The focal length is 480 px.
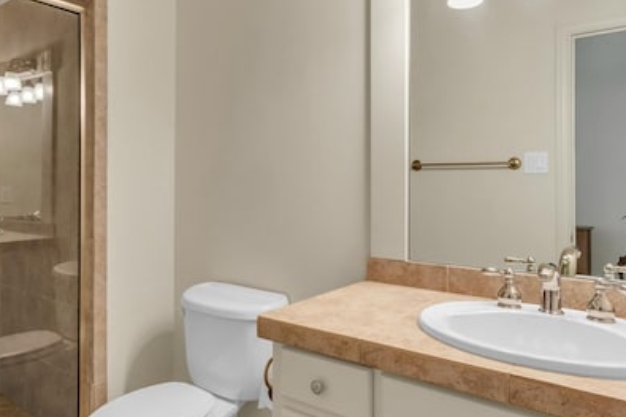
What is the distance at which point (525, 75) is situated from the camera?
4.29 feet

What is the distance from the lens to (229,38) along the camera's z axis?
195 centimetres

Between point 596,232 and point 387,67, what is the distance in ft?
2.43

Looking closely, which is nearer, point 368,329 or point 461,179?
point 368,329

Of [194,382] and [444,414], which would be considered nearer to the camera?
[444,414]

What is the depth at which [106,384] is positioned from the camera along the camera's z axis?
198 cm

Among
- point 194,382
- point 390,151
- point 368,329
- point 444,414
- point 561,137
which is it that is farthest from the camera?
point 194,382

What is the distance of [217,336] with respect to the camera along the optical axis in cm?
173

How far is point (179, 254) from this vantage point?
2.19 m

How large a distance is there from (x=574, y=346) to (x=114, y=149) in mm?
1742

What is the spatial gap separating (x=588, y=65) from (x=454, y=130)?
1.22 feet

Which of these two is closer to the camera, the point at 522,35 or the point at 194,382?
the point at 522,35

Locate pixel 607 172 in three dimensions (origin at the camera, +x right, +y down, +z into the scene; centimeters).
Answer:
(72, -9, 120)

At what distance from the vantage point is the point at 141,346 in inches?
83.1

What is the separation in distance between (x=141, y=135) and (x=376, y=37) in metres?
1.12

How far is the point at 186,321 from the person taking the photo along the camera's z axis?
181cm

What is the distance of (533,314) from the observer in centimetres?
116

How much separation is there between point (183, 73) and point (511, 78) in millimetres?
1418

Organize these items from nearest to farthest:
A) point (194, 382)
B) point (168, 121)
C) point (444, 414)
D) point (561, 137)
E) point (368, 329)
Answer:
point (444, 414), point (368, 329), point (561, 137), point (194, 382), point (168, 121)

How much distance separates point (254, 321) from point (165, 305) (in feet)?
2.39

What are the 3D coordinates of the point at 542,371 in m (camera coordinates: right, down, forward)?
(0.38, 0.27, 0.83)

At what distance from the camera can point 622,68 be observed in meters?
1.17

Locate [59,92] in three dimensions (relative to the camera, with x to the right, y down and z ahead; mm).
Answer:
(-1049, -480, 1906)
